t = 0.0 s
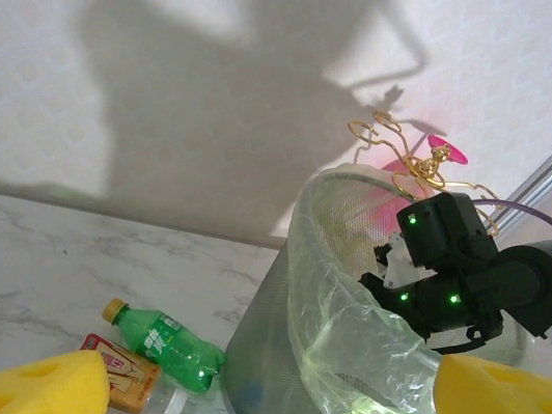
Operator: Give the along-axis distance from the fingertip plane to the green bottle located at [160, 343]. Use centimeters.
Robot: It's 29.0 cm.
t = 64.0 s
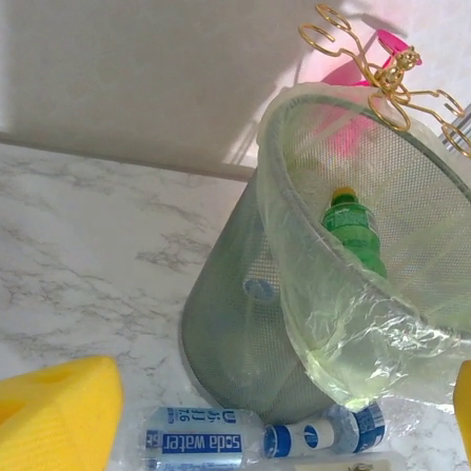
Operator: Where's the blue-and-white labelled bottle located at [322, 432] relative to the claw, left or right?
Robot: I'm going with right.
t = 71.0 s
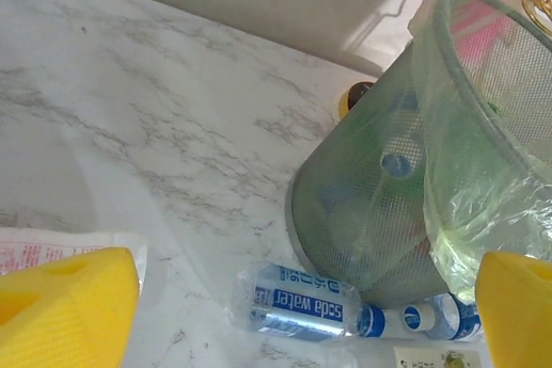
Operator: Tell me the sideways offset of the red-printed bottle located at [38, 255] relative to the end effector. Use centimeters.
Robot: 19.3 cm to the left.
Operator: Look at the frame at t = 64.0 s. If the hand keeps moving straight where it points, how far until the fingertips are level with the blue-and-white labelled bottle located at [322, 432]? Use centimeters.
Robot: 22.8 cm from the fingertips.
